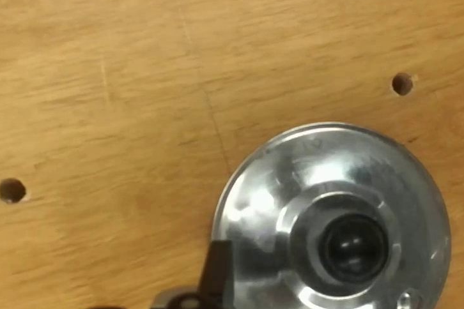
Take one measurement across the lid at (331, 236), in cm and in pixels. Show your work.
True size ≈ 9.9 cm
Edge pixels: (227, 184), (440, 292)
Size in pixels = √((440 - 227)² + (292 - 184)²) = 239 px
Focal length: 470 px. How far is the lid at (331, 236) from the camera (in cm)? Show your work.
Depth = focal length × true size / size in pixels = 470 × 9.9 / 239 = 19.5 cm
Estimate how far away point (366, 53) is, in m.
0.20
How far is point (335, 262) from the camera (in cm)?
18.6
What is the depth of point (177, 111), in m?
0.19
